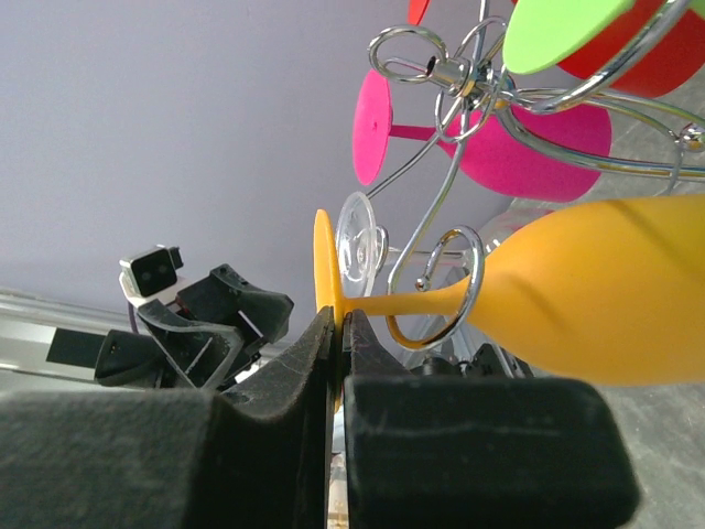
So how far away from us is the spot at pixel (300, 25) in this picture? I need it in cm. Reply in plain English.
From the viewpoint of this photo, the spot at pixel (300, 25) is 54.6 centimeters away.

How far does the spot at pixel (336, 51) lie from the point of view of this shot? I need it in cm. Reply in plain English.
Measured from the camera, the spot at pixel (336, 51) is 56.9 centimeters away.

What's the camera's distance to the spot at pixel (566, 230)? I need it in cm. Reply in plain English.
From where the picture was taken, the spot at pixel (566, 230) is about 16.2 centimeters away.

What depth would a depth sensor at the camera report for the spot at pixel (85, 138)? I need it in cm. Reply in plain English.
The scene depth at the spot at pixel (85, 138) is 59.6 centimeters.

